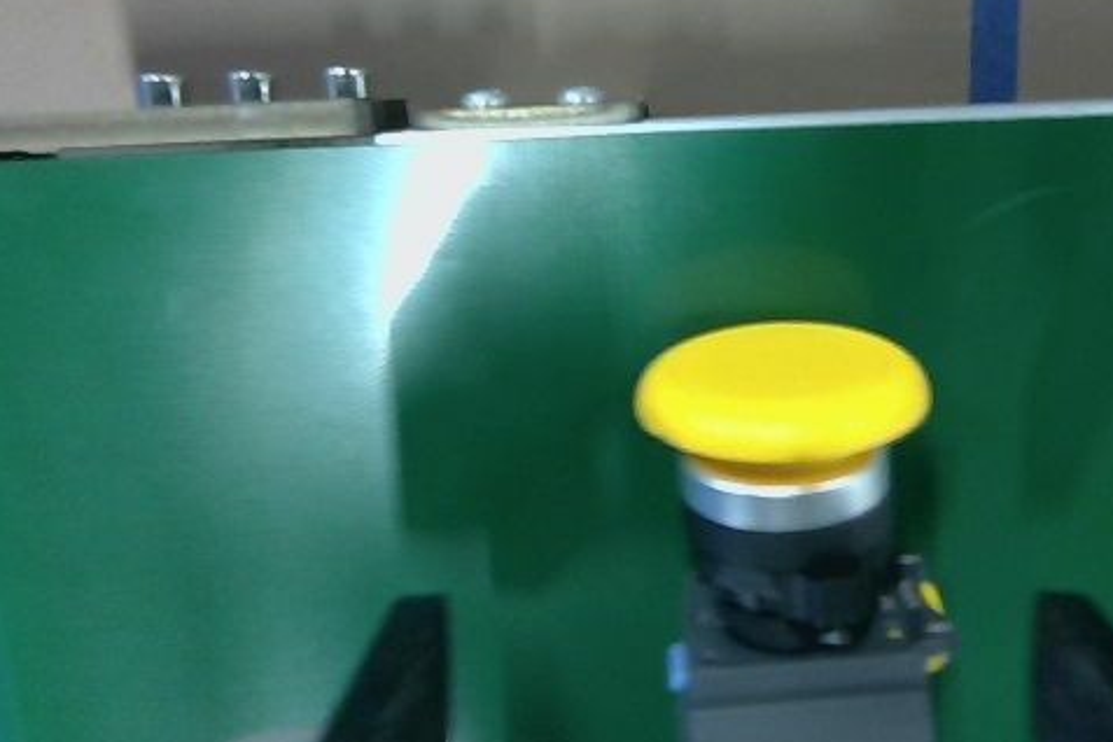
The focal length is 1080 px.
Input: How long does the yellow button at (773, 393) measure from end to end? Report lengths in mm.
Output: ~43 mm
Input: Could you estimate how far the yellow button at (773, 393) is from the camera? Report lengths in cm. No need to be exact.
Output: ~15 cm
